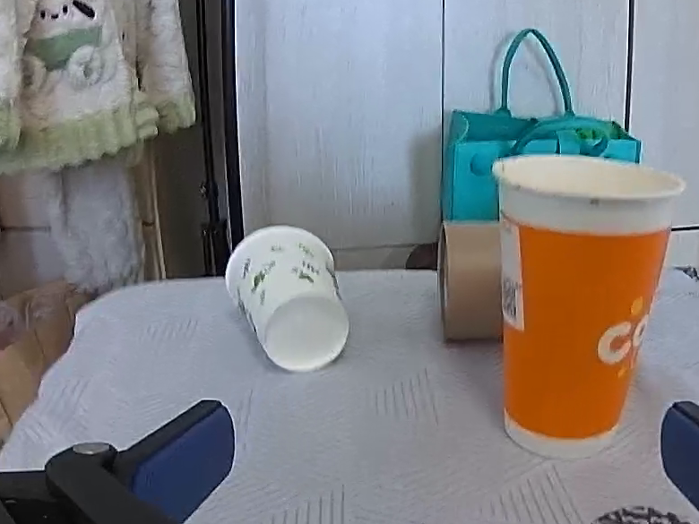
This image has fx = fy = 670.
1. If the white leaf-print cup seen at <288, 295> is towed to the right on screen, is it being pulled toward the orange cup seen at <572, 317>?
Yes
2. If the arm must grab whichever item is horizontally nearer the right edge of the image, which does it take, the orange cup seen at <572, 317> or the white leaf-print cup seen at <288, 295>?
The orange cup
